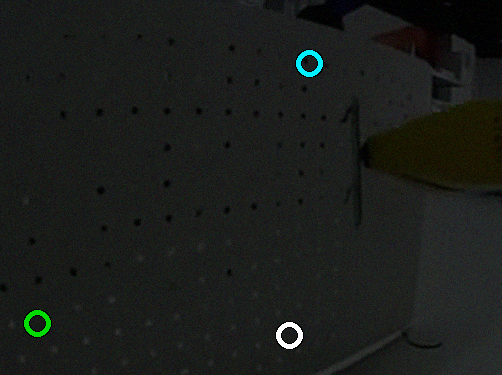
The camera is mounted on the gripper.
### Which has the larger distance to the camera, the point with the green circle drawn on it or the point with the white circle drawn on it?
point with the white circle drawn on it

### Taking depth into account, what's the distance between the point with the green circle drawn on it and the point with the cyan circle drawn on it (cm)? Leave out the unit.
30.5

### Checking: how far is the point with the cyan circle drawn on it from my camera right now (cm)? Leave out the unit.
36.2

